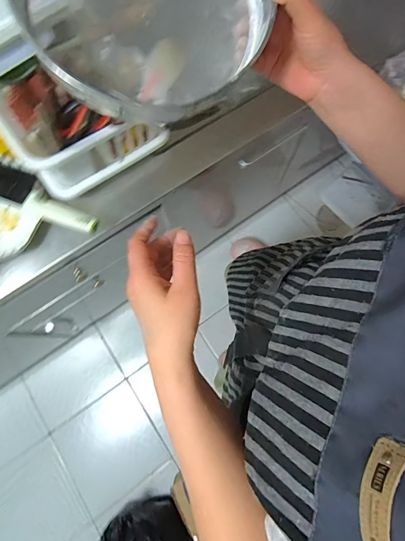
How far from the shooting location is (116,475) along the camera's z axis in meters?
1.349

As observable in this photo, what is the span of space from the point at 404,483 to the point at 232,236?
1.280m

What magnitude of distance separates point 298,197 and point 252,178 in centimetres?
21.8

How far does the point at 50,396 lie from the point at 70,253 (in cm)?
88.2

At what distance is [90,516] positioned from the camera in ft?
4.267

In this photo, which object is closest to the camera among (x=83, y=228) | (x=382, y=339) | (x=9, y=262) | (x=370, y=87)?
(x=382, y=339)

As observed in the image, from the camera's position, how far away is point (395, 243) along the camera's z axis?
23.8 cm

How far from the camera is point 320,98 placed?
32.5 centimetres

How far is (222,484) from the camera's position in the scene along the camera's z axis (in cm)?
31.0

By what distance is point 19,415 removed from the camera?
1.355m

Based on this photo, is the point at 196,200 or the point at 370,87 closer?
the point at 370,87

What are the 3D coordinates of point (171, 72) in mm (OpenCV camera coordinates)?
(-42, -272, 450)

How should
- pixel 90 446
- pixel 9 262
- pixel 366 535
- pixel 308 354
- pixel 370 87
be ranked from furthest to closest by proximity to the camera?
pixel 90 446
pixel 9 262
pixel 370 87
pixel 308 354
pixel 366 535

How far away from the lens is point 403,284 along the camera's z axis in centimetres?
22.4

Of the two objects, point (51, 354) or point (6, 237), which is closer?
point (6, 237)

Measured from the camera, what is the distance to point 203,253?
54.86 inches

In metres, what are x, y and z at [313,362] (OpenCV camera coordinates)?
(0.082, 0.063, 0.268)

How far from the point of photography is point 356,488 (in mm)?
208

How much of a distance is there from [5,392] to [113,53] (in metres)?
1.264

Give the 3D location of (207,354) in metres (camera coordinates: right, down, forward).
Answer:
(0.023, 0.296, 1.387)

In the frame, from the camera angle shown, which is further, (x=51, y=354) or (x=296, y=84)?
(x=51, y=354)

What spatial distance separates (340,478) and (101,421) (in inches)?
51.07

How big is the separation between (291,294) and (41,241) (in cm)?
48.1
